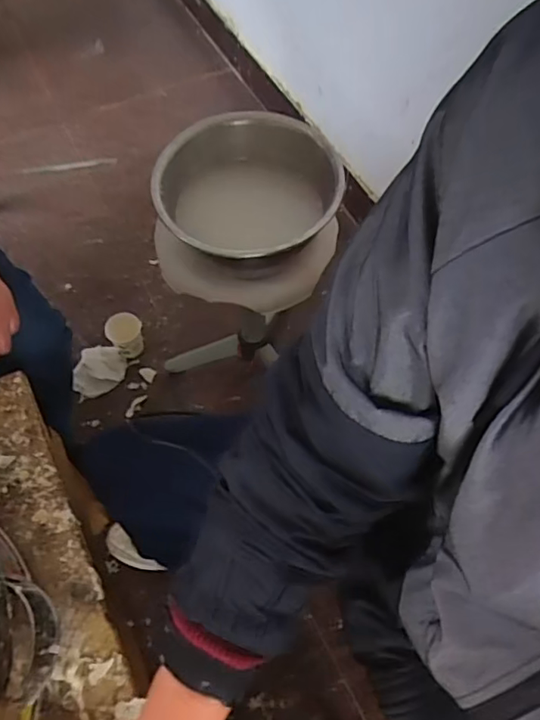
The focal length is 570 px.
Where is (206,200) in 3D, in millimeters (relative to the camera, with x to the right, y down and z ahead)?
(-95, -239, 850)

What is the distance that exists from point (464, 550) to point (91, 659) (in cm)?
41.2

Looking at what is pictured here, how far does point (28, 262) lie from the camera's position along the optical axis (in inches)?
49.25

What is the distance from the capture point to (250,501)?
1.060 feet

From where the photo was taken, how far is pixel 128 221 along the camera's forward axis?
137.2 cm

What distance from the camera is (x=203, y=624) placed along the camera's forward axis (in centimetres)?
32.1

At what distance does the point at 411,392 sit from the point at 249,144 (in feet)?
2.058

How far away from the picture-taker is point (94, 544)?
0.988 meters

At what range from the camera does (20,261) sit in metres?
1.250

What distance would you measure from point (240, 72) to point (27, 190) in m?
0.605

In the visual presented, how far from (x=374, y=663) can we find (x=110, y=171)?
1279 mm

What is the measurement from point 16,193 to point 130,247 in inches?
13.26

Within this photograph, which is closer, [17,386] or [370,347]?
[370,347]

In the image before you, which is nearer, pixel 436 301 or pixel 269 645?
pixel 436 301

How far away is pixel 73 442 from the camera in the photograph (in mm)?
1048

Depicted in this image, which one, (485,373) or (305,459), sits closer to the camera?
(485,373)

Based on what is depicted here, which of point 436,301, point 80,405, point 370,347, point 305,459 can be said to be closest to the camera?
point 436,301

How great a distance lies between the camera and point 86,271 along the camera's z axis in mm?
1270

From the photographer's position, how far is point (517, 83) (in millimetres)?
184

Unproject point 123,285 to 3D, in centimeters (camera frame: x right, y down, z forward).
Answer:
(-32.5, -16.5, 125.9)

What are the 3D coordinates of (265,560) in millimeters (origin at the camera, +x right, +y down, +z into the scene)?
(-3, 112, 317)

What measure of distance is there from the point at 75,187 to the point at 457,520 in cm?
132.9

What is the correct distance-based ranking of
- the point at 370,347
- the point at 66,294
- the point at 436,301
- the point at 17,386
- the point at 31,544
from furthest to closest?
the point at 66,294
the point at 17,386
the point at 31,544
the point at 370,347
the point at 436,301
